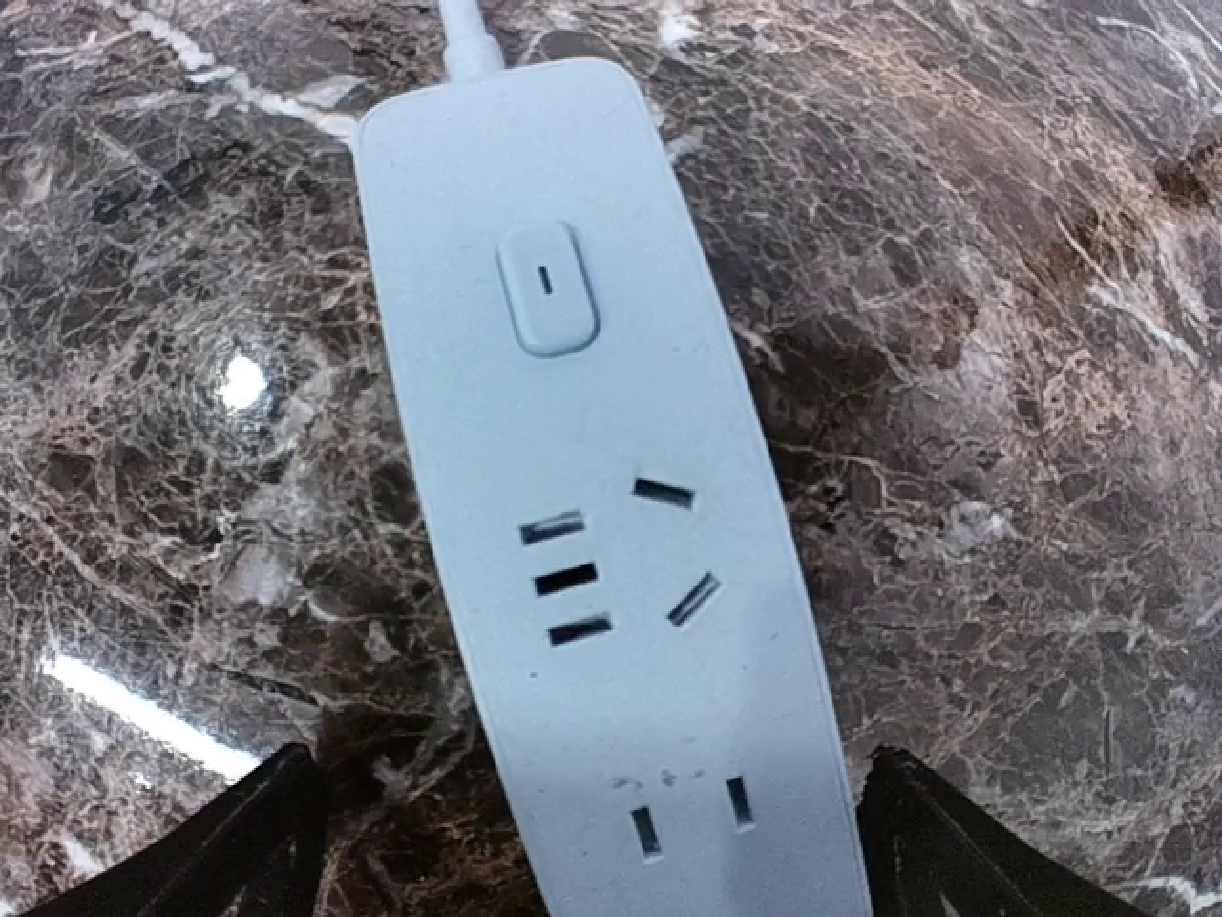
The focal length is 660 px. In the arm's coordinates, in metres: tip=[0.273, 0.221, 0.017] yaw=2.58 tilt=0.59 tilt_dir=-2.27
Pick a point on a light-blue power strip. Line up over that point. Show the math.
Light-blue power strip: pixel (602, 476)
Going straight down, the gripper lands at: (595, 792)
Error right in the picture: about -0.001 m
Error up in the picture: about 0.047 m
Picture right, in the arm's axes = (cos(yaw), sin(yaw)) = (cos(2.58), sin(2.58)) = (-0.846, 0.533)
Picture up, in the arm's axes = (-sin(yaw), cos(yaw)) = (-0.533, -0.846)
Move = error right * picture right + error up * picture up = -0.001 * (-0.846, 0.533) + 0.047 * (-0.533, -0.846) = (-0.024, -0.040) m
Goal = tip + move = (0.273, 0.221) + (-0.024, -0.040) = (0.249, 0.181) m
Length of the move = sqrt((-0.024)^2 + (-0.040)^2) = 0.047 m
Lined up already (within 0.02 m)? 0.047 >= 0.02, so no
